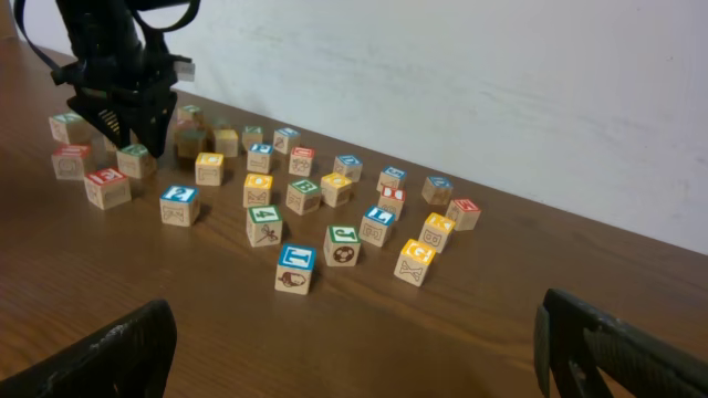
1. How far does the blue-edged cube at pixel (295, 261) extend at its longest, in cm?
4
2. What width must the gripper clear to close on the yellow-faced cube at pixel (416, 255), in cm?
3
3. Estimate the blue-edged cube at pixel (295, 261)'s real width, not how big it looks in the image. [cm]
3
